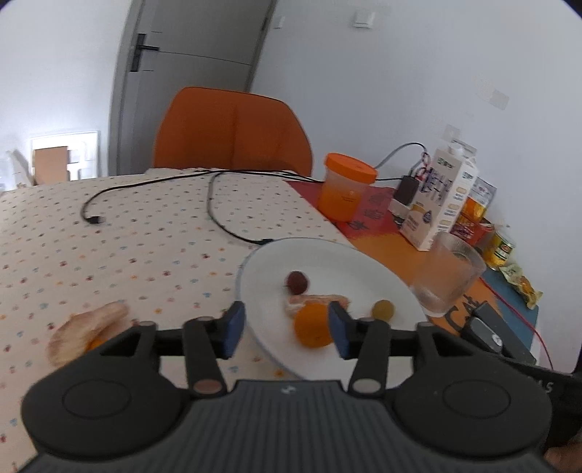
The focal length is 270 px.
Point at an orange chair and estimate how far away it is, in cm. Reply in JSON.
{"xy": [233, 134], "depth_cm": 72.5}
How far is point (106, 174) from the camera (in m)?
1.360
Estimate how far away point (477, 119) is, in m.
0.584
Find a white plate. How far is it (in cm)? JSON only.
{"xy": [338, 256], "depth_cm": 33.5}
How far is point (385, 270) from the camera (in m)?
0.322
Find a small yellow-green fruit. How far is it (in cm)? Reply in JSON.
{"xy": [382, 309], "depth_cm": 27.8}
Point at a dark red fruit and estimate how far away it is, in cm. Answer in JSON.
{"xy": [297, 281], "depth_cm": 28.1}
